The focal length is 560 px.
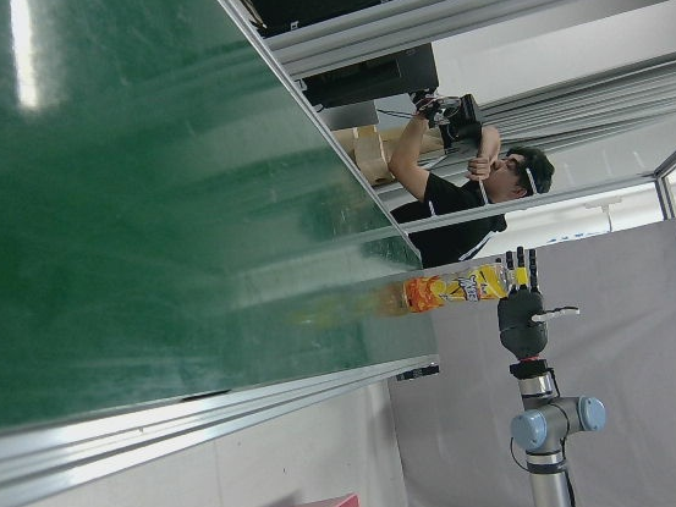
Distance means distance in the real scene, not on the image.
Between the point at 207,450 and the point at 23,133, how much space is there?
54.0cm

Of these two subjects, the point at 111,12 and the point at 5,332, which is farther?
the point at 111,12

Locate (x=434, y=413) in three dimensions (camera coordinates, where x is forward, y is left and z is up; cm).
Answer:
(171.2, -29.5, -48.9)

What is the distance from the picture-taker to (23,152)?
0.172 meters

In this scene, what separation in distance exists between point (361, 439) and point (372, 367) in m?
0.704

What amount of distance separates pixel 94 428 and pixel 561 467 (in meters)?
1.202

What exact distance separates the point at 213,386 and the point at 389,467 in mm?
1408

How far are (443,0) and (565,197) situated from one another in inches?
49.76

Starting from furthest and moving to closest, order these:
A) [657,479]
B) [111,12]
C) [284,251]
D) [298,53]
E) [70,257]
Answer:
[657,479] → [298,53] → [284,251] → [111,12] → [70,257]

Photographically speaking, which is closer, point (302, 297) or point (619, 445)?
point (302, 297)

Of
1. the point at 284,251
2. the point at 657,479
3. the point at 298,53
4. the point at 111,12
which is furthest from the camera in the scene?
the point at 657,479

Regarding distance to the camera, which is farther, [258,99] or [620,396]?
[620,396]

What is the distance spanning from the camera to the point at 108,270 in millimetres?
199

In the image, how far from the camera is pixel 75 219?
187 mm

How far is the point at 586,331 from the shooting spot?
1.634 metres

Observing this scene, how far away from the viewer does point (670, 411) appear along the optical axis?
5.082 feet

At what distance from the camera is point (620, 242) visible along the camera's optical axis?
5.389 feet

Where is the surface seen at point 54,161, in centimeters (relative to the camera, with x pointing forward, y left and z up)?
(18.3, 9.1, 2.9)

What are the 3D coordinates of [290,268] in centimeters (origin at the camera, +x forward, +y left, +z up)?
(40.9, 3.5, -1.1)

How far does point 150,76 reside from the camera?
0.844 feet

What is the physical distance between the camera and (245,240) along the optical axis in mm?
332

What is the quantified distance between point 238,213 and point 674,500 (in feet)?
5.532

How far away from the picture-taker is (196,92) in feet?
0.999
